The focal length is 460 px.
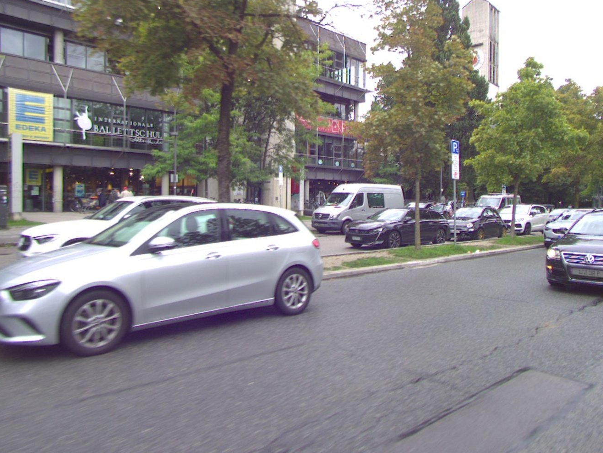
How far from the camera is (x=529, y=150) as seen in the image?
1783 cm

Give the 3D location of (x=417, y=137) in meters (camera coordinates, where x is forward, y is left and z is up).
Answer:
(13.51, -3.40, 2.52)

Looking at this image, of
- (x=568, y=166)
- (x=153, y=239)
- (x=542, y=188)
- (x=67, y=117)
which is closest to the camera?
(x=153, y=239)

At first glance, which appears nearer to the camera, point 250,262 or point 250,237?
point 250,262

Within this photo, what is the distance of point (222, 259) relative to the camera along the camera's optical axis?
5.63 meters

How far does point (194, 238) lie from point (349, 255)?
6756 mm

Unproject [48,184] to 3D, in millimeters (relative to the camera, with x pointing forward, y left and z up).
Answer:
(30079, 17208, 2731)

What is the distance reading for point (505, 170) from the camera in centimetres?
1817

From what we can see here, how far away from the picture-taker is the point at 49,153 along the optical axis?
93.4 feet

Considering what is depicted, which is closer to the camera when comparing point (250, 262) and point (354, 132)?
point (250, 262)

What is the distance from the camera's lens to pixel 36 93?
27026 millimetres

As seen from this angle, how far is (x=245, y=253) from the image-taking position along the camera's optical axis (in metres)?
5.86

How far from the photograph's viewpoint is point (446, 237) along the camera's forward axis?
1740 cm

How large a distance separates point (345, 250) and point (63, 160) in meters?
22.8

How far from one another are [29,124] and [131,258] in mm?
27251

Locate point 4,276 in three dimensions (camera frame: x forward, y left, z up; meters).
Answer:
(4.55, 3.03, -0.49)

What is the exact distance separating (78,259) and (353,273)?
671 centimetres

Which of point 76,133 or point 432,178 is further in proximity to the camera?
point 432,178

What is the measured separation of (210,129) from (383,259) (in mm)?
16909

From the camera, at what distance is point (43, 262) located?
467 centimetres

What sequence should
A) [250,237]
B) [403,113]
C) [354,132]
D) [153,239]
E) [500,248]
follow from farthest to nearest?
1. [500,248]
2. [354,132]
3. [403,113]
4. [250,237]
5. [153,239]

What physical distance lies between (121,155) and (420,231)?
23.5m

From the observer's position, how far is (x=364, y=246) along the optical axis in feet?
53.0
